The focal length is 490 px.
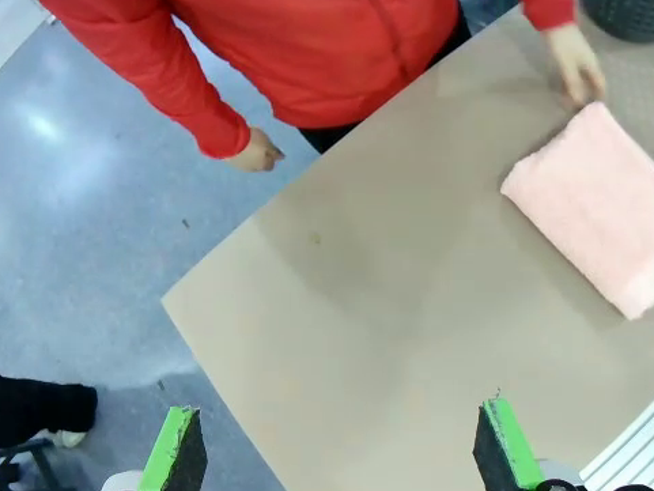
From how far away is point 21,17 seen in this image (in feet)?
8.480

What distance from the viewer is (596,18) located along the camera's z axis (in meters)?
0.704

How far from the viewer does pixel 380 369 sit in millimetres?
656

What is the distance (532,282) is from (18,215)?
2.421m

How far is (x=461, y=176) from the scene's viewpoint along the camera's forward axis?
2.316 ft

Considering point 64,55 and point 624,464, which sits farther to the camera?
point 64,55

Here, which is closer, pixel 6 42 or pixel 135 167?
pixel 135 167

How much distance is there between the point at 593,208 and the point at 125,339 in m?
1.718

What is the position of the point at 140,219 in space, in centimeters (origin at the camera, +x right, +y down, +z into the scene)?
(-76.8, -11.3, 193.7)

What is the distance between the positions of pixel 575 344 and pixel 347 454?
347 mm

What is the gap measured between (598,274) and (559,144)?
183 mm

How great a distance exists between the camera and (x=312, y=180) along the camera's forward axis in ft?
2.513

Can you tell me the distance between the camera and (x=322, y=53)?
2.142ft

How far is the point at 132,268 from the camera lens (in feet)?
6.177

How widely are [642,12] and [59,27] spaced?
3.099m

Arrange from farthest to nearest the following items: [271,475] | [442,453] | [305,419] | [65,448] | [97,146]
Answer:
[97,146] → [65,448] → [271,475] → [305,419] → [442,453]

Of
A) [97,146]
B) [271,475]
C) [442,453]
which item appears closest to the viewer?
[442,453]

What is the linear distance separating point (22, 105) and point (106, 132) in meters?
0.859

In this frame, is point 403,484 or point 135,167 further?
point 135,167

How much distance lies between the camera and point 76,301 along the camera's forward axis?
75.58 inches

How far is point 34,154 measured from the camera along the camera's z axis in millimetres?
2270

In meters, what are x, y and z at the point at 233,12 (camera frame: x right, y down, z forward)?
(-0.114, -0.282, 0.546)

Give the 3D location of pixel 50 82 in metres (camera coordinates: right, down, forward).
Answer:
(-1.577, -0.954, 2.417)
